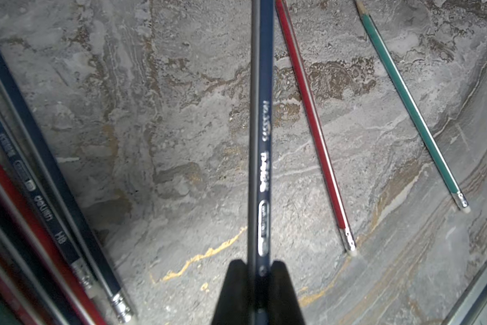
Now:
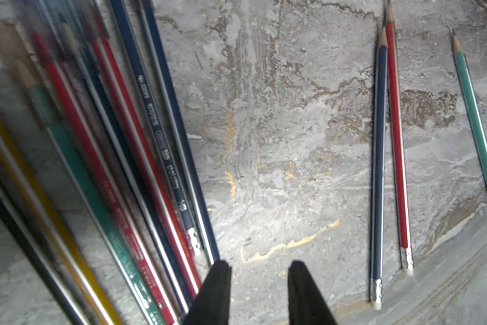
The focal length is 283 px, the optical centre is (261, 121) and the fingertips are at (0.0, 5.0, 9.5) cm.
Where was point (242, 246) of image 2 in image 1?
[149, 267]
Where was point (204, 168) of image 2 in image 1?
[87, 191]
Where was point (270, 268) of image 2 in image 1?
[188, 284]
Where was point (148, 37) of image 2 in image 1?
out of view
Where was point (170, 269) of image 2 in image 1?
[57, 310]
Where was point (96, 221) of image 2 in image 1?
out of view
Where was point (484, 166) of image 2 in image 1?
[417, 124]
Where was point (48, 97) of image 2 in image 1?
out of view
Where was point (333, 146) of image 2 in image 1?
[240, 137]
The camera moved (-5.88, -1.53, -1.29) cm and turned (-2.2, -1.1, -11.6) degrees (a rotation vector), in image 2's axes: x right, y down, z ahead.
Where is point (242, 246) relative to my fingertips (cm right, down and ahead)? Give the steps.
In image 1: (149, 267)
Lens distortion: small
With the camera's turn undone = (149, 267) rotated by (2.2, 1.1, 11.6) degrees = (132, 228)
Shift in x = 132 - 242 = -110 px
Pixels from centre = 132 - 261 = -129 px
Depth = (focal length * move right - pixels from centre * move ahead) / shift = (283 * (-5.88) - (-129) * (-1.29)) / (-110) = (-1664.04 - 166.41) / (-110) = -1830.45 / (-110) = 16.6 cm
Right of the camera ~ -1.1 cm
Down from the camera ~ 6.9 cm
Offset = (right, down, depth) - fingertips = (-1.1, 6.9, 16.6) - (0.0, 5.0, 9.5) = (-1.1, 1.9, 7.1) cm
Between the fingers? no
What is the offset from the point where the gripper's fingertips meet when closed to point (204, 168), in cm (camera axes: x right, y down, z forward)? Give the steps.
In image 1: (87, 191)
Lens distortion: small
With the camera's turn undone = (87, 191) rotated by (2.2, 1.1, 11.6) degrees = (86, 144)
Shift in x = 86 - 204 = -118 px
Pixels from centre = 86 - 261 = -175 px
Depth = (focal length * move right - pixels from centre * move ahead) / shift = (283 * (-5.88) - (-175) * (-1.29)) / (-118) = (-1664.04 - 225.75) / (-118) = -1889.79 / (-118) = 16.0 cm
Right of the camera ~ -3.3 cm
Down from the camera ~ 2.5 cm
Offset = (right, down, depth) - fingertips = (-3.3, 2.5, 16.0) - (0.0, 5.0, 9.5) = (-3.3, -2.5, 6.5) cm
Between the fingers? no
